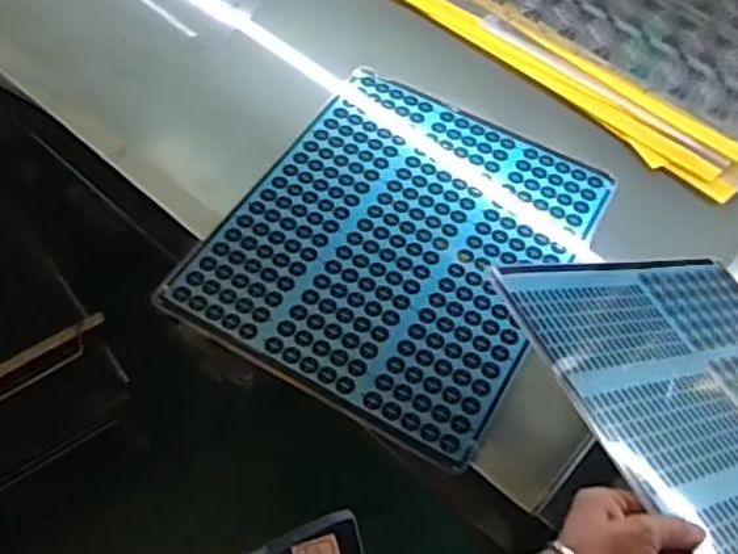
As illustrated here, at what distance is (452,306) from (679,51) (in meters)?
0.51

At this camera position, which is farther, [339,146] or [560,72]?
[560,72]

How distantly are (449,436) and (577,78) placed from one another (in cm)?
52.0

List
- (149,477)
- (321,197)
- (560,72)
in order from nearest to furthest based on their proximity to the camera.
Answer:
(321,197), (560,72), (149,477)

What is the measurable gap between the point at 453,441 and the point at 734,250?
392mm

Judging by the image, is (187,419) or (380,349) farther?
(187,419)

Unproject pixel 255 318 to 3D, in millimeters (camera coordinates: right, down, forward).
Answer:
(-112, 41, 757)

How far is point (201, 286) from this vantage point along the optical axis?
0.77m

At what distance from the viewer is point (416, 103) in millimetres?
946

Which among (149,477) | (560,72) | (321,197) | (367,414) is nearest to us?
(367,414)

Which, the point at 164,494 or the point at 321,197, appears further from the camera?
the point at 164,494

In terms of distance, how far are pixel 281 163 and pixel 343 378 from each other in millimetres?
281

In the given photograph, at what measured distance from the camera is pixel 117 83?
902 mm

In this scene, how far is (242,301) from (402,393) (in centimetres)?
18.4

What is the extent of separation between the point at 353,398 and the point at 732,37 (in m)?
0.74

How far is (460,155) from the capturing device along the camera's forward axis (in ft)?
2.97

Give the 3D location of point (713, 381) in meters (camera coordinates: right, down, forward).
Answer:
(0.293, 0.089, 0.655)

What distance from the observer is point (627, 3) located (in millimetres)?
1060

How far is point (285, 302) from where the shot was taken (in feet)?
2.52

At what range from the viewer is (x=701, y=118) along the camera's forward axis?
0.93 meters

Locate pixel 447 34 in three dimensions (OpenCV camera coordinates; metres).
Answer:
(0.106, -0.328, 1.044)

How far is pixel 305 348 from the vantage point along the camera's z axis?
739 mm

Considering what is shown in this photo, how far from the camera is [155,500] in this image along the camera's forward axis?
1.38 m
